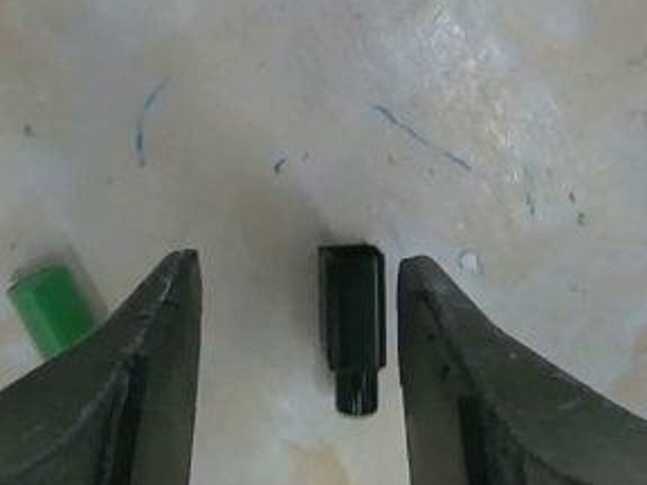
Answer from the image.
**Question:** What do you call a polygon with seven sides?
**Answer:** A heptagon

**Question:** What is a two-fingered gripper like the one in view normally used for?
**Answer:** Grasping and picking up objects

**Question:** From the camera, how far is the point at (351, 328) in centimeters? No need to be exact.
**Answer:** approximately 17 centimeters

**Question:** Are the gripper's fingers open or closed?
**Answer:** Open

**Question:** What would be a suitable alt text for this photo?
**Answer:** A gripper's two dark fingers sit either side of a small black object on a pale, marked surface.

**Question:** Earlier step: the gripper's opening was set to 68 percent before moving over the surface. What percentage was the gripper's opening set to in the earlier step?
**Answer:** 68 percent

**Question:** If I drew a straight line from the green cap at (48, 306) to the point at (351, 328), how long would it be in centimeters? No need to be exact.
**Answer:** approximately 6 centimeters

